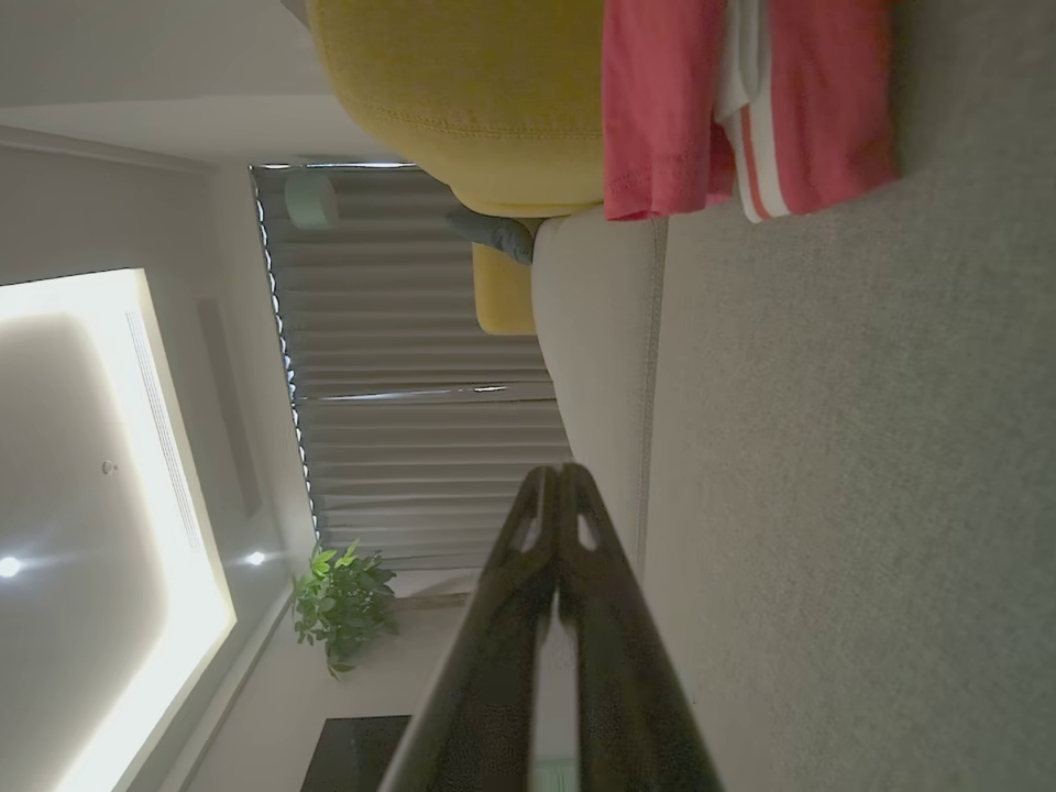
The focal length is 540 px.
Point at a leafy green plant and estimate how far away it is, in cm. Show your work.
Position in the image: (344, 595)
Opposite edges: (298, 638), (384, 569)
Apparent size = sqrt((384 - 298)^2 + (638 - 569)^2) = 110 px
Physical size ≈ 73.5 cm
Depth = focal length * physical size / apparent size = 540 * 73.5 / 110 = 360.8 cm
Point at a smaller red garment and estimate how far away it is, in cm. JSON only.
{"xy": [828, 157], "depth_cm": 14.8}
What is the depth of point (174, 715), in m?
2.944
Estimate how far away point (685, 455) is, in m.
0.326
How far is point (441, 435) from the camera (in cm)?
408.5
